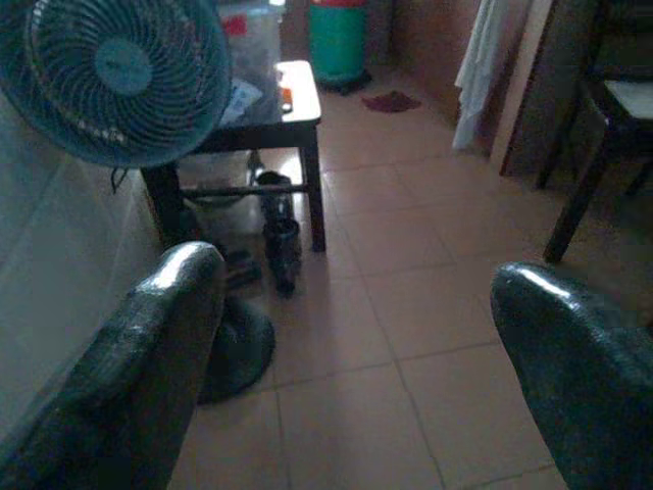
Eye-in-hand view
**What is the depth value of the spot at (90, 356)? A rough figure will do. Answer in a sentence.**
The estimated depth of the spot at (90, 356) from the camera is 6 cm.

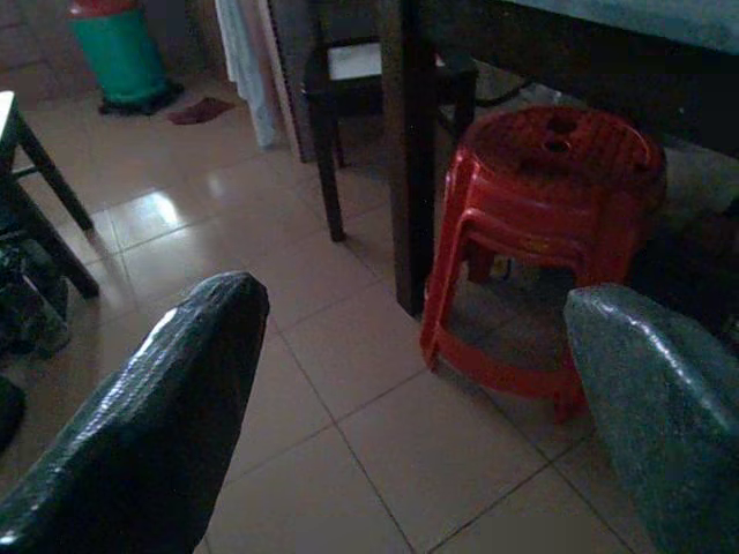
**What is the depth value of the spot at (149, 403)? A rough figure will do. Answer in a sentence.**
The estimated depth of the spot at (149, 403) from the camera is 6 cm.

